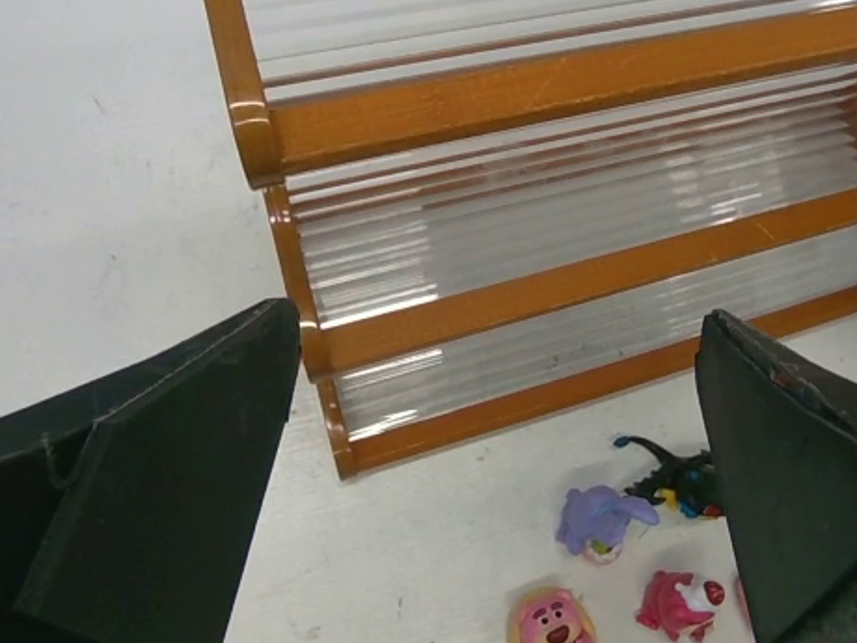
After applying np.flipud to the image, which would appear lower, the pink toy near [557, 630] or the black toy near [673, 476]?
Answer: the black toy
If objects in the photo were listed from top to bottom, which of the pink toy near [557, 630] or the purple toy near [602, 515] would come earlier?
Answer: the purple toy
